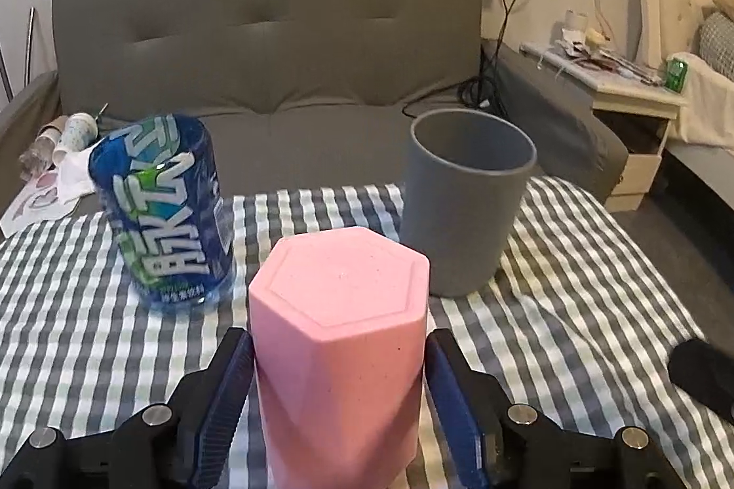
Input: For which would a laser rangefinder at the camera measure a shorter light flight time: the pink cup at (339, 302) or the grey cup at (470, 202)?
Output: The pink cup.
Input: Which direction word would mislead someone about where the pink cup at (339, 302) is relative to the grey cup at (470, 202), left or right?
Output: Right.
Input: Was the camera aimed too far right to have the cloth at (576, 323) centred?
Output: No.
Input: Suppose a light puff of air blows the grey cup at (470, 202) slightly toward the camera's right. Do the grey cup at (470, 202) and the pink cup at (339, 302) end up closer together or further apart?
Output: Further apart.
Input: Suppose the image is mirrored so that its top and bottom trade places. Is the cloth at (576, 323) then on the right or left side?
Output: Right.
